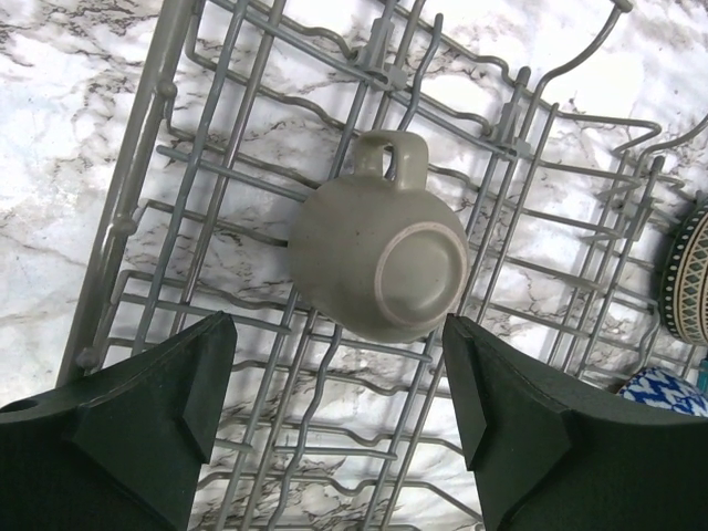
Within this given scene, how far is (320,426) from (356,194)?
130mm

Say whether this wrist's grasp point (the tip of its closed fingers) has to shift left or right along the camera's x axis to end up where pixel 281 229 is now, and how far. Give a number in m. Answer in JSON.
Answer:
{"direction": "left", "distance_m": 0.028}

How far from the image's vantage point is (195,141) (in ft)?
0.552

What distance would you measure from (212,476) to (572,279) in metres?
0.242

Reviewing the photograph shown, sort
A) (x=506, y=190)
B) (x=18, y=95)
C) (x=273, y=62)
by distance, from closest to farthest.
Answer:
(x=18, y=95)
(x=273, y=62)
(x=506, y=190)

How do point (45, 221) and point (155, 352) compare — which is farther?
point (45, 221)

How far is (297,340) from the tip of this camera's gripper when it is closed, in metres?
0.069

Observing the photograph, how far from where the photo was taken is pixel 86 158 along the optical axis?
0.534 feet

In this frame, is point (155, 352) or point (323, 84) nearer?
point (155, 352)

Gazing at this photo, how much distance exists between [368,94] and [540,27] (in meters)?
0.111

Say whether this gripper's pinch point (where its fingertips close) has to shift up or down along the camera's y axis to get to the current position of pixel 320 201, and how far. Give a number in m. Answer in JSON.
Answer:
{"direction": "up", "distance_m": 0.047}

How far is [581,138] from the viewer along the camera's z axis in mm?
261

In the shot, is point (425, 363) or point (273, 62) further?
point (425, 363)

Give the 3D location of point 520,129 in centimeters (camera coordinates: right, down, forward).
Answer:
(9.0, -7.8, 23.8)

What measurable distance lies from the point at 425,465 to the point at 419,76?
0.220m

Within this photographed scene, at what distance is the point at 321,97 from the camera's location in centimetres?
19.4

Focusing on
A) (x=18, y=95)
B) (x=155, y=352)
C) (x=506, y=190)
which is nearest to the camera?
(x=155, y=352)

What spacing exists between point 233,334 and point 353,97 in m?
0.121

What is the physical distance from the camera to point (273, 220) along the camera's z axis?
0.196m

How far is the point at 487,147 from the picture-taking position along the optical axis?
227 millimetres

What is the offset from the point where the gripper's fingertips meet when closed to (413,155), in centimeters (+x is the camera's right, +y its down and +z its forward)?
(2.6, -6.0, 0.6)

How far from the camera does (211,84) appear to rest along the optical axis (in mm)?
165

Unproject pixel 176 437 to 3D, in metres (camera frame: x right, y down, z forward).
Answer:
(-0.043, 0.039, 0.101)

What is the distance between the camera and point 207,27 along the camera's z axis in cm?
17.0

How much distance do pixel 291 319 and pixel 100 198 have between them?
9.5 cm

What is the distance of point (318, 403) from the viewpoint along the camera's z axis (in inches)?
8.59

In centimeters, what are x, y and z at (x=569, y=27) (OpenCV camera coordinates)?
(11.8, -13.6, 24.0)
